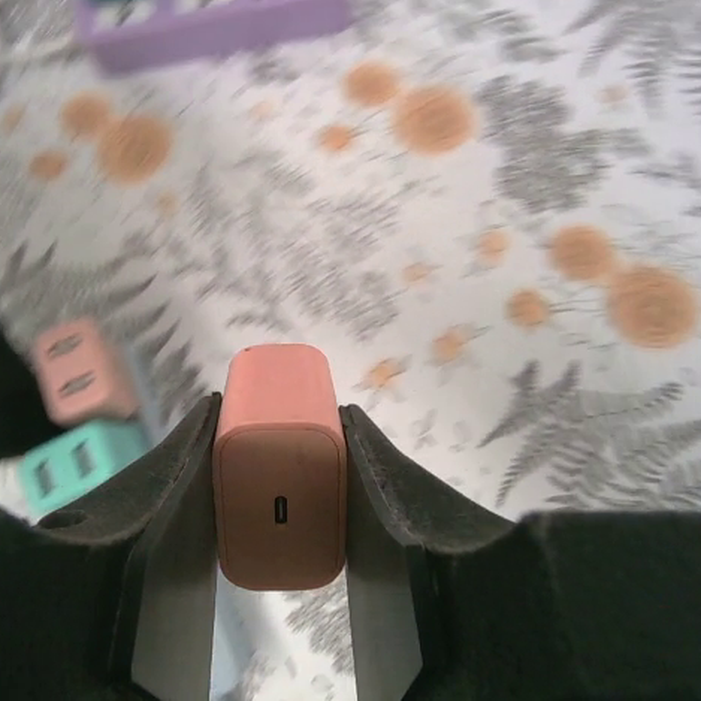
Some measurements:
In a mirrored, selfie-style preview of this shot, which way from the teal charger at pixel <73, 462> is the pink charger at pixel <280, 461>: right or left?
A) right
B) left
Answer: B
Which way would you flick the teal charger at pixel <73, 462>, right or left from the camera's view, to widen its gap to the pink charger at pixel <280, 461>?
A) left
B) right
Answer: A
